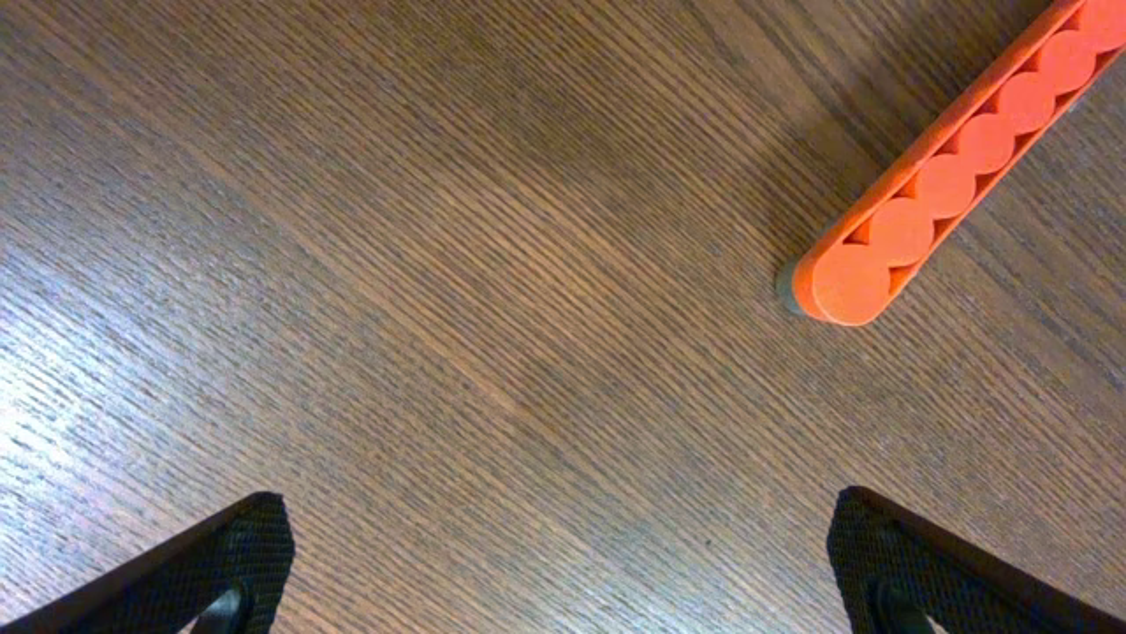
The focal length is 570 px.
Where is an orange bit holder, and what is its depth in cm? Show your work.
Position in the image: (841, 282)
Endpoints: (931, 127), (990, 187)
Size in pixels = √((990 − 931)² + (187 − 127)²) = 84 px
True size ≈ 1.9 cm
Distance = focal length × true size / size in pixels = 570 × 1.9 / 84 = 12.9 cm
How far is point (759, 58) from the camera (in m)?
0.14
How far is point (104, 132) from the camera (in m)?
0.13
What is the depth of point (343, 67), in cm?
13.5
